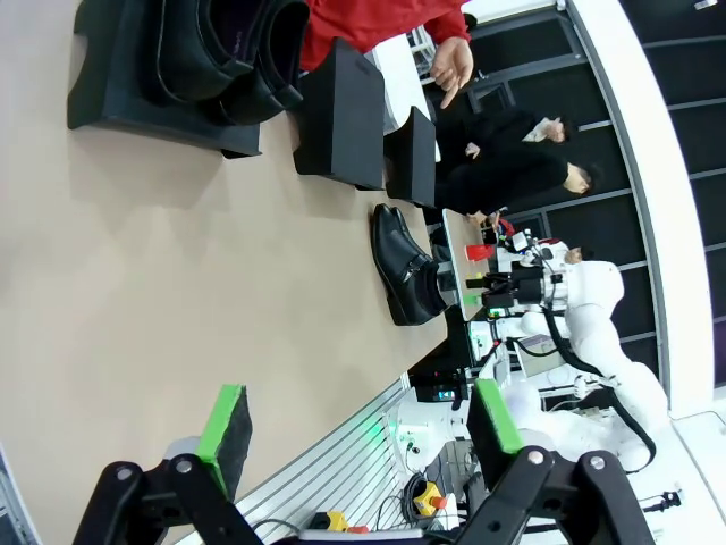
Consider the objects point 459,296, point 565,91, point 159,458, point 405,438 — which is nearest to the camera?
point 159,458

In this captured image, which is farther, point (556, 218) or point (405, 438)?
point (556, 218)

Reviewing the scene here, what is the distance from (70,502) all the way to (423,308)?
0.751 metres

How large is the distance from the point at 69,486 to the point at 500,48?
5706 millimetres

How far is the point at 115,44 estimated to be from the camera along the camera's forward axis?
27.0cm

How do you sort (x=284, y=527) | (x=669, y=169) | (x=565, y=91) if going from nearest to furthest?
(x=284, y=527)
(x=669, y=169)
(x=565, y=91)

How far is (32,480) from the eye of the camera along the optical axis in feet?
0.685

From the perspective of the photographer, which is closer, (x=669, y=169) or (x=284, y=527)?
(x=284, y=527)

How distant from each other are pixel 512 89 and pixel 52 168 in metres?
5.315

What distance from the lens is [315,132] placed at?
2.049 feet

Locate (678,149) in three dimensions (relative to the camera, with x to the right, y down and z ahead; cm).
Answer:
(377.9, -153.4, 353.8)

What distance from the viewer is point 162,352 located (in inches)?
14.49

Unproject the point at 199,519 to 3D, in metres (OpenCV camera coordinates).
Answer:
(-0.040, 0.062, 0.089)

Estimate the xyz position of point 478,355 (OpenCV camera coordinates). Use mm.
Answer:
(665, 398, 2111)

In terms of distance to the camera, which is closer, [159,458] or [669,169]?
[159,458]

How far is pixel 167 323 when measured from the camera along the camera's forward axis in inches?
15.04

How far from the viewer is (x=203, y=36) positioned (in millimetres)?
274

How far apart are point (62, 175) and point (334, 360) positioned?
51.1 cm

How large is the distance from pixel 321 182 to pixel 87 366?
560 millimetres

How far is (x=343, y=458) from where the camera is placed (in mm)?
872

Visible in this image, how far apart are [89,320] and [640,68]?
217.13 inches

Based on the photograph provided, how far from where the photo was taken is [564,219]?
4489 millimetres

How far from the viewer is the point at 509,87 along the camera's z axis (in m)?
4.527
